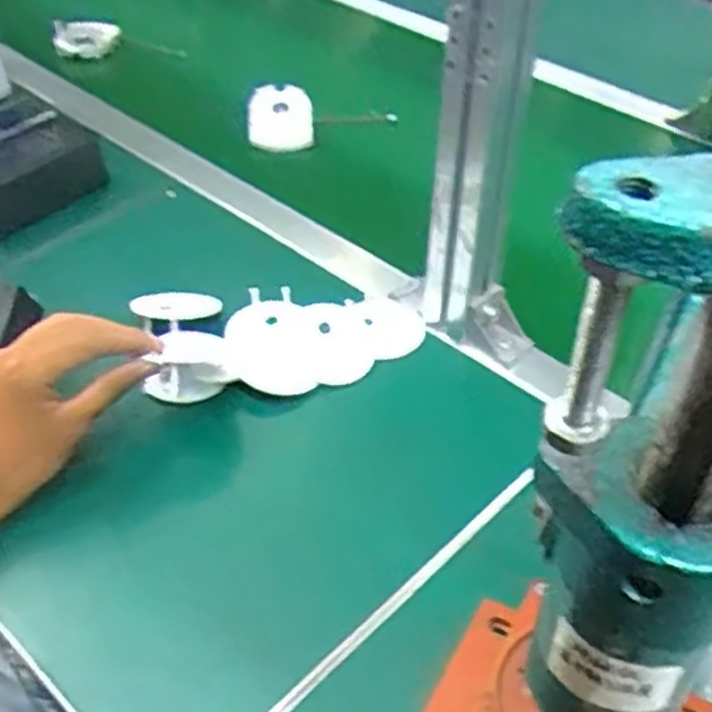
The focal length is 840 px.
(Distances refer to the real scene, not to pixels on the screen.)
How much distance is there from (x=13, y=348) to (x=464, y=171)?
28.4 cm

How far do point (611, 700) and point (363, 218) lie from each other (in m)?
0.785

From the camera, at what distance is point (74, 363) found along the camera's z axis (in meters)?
0.493

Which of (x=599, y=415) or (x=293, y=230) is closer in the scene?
(x=599, y=415)

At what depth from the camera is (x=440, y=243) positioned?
1.868 ft

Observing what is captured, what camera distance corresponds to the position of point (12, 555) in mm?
497

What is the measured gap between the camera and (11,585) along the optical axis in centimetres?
49.6

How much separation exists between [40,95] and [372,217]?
0.362 m

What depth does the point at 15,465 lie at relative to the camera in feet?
1.603

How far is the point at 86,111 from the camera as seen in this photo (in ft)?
2.582

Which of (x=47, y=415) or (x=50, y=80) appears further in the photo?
(x=50, y=80)

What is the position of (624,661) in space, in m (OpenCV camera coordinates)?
(0.066, 0.076, 0.201)

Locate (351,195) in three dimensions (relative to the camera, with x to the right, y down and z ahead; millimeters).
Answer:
(-4, -173, 910)

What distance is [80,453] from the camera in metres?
0.515

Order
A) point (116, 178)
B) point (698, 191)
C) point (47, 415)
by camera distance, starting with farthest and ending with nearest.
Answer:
point (116, 178) → point (47, 415) → point (698, 191)

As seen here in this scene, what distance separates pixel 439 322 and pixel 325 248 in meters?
0.231

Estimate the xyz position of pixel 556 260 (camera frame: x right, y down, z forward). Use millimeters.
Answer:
(174, -83, 723)

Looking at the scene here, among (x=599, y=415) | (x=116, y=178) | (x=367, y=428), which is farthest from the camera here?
(x=116, y=178)

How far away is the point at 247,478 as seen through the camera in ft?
1.884

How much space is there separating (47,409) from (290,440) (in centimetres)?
16.1

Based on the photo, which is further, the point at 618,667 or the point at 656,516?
the point at 618,667

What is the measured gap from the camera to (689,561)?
0.568ft
